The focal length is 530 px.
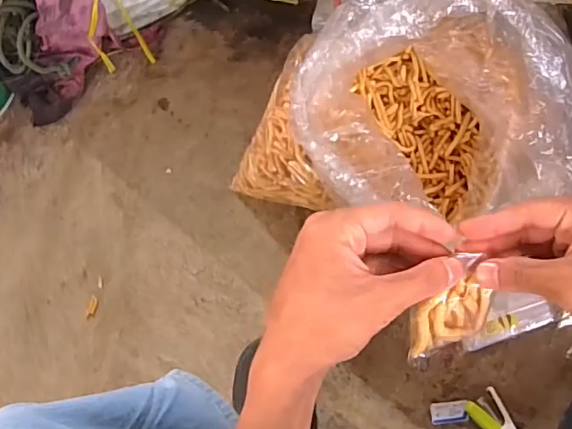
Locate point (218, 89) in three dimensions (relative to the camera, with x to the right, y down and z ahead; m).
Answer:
(-0.129, -0.233, 0.972)

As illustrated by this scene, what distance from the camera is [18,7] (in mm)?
951

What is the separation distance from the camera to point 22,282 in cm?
91.6

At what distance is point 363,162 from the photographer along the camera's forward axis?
58.5 centimetres

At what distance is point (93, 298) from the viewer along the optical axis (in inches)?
34.05

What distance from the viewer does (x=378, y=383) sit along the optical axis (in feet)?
2.40

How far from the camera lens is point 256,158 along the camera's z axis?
79.1 centimetres

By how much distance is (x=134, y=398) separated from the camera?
46.9 cm

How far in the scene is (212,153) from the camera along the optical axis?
924 millimetres

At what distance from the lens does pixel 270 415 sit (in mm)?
285

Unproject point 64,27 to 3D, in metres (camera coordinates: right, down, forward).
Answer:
(-0.451, -0.365, 0.941)

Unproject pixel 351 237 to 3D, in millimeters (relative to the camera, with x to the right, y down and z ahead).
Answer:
(37, 13, 298)
